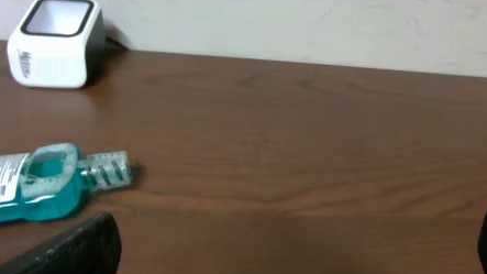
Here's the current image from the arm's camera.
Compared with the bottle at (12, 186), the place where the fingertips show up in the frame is lower.
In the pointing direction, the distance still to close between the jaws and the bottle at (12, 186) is 0.141 m.
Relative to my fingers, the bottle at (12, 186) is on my left.
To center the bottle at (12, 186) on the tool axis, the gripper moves 0.209 m to the left and 0.085 m down.
